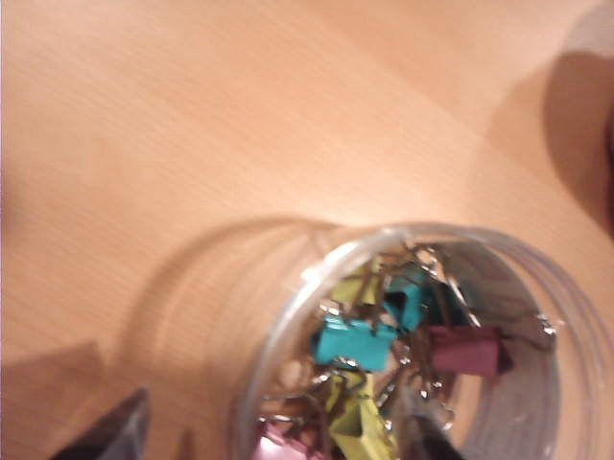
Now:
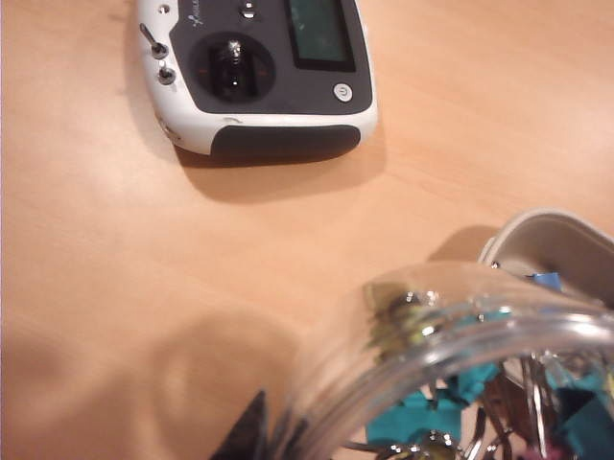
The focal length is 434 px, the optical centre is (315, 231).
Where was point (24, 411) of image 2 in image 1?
out of view
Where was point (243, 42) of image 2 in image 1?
out of view
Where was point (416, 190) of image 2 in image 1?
out of view
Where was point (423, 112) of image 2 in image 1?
out of view
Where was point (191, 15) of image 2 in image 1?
out of view
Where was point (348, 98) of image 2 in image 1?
out of view
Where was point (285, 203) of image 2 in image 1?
out of view
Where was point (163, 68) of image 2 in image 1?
out of view
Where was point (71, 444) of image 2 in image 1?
out of view
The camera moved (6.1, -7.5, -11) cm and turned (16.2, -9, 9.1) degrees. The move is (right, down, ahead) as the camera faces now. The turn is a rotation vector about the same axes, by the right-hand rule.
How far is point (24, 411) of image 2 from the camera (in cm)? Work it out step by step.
In image 1: out of view, so can't triangulate
Depth ≈ 24.4 cm
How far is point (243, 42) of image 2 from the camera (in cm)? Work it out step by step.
In image 1: out of view, so can't triangulate
Depth ≈ 27.9 cm
